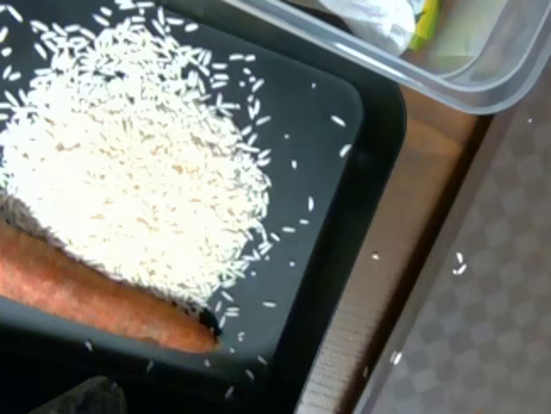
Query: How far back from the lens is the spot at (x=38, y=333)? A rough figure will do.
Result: 27 cm
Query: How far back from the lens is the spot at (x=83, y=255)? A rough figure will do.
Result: 26 cm
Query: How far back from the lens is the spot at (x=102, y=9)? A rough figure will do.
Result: 24 cm
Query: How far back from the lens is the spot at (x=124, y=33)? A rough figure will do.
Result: 24 cm
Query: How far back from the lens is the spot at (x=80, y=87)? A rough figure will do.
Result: 24 cm
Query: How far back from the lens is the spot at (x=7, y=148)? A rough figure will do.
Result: 25 cm
